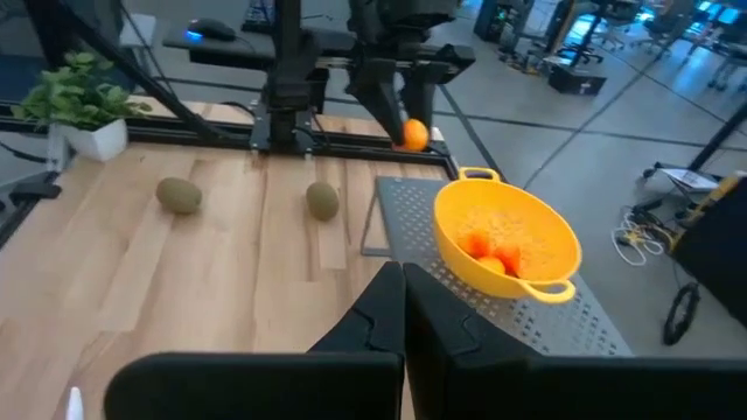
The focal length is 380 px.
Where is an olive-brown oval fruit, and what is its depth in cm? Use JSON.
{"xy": [177, 193], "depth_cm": 59.1}
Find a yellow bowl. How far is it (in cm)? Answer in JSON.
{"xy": [481, 191], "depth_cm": 44.8}
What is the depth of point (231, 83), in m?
2.856
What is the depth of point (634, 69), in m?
5.143
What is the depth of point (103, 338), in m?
0.444
